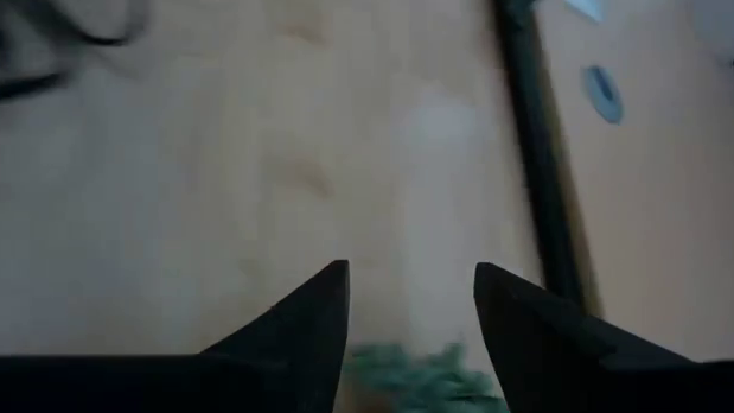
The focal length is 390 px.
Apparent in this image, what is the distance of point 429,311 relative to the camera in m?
0.218

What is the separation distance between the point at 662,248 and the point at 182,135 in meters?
0.463

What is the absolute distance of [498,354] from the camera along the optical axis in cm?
8.9

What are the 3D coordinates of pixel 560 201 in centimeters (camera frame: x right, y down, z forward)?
(16.2, -0.4, 31.9)

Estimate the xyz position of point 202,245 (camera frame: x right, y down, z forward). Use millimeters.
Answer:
(-72, 17, 168)

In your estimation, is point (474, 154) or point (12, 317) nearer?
point (12, 317)

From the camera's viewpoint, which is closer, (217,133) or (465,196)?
(217,133)

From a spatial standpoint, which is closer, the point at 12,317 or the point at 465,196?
the point at 12,317

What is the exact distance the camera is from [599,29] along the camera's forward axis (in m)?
0.463

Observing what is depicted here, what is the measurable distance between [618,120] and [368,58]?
1.101 feet

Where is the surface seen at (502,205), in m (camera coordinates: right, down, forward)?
(0.098, 0.000, 0.276)

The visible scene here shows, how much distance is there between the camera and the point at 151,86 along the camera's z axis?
17.5 centimetres

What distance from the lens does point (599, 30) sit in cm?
46.2

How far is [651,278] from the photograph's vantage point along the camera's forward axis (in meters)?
0.369

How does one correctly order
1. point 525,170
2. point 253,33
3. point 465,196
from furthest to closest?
point 525,170 > point 465,196 > point 253,33

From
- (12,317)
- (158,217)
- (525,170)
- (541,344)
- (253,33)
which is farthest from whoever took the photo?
(525,170)

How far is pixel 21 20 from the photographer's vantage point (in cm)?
15.5

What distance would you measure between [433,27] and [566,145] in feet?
0.547

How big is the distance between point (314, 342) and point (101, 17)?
0.607 ft

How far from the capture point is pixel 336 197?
20.8 centimetres

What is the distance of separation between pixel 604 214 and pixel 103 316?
38.7 centimetres

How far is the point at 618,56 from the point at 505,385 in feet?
1.756

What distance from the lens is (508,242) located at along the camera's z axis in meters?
0.269
